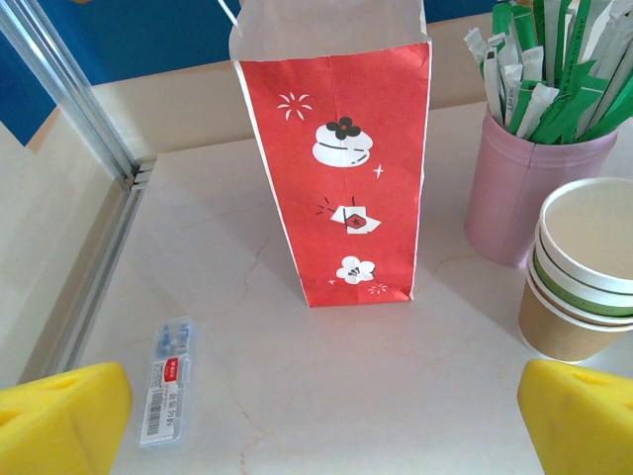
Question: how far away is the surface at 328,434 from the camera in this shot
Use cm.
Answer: Around 33.1 centimeters.

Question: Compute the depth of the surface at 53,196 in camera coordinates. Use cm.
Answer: Somewhere near 52.1 centimeters.

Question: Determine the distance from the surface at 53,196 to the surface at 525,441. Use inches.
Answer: Close to 23.8 inches.

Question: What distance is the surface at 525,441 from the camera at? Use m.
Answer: 0.304 meters.

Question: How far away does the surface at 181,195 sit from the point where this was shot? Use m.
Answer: Approximately 0.574 meters.

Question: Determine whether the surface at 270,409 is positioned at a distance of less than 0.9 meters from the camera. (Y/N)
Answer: Y

